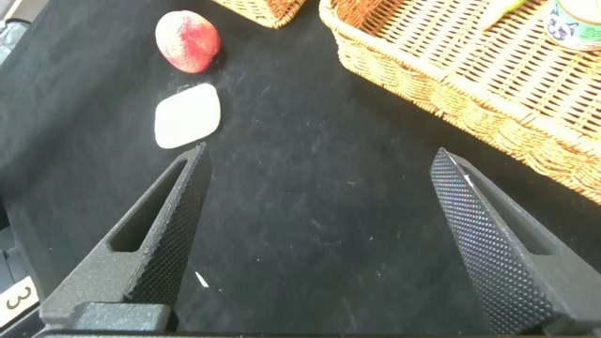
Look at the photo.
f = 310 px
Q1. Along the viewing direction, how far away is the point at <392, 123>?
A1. about 0.282 metres

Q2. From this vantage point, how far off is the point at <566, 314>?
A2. about 0.063 metres

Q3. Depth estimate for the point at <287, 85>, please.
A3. about 0.337 metres

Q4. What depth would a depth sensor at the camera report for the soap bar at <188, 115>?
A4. about 0.376 metres

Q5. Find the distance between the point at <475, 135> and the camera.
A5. about 0.248 metres

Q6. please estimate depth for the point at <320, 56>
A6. about 0.332 metres

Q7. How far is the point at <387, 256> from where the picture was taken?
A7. about 0.253 metres

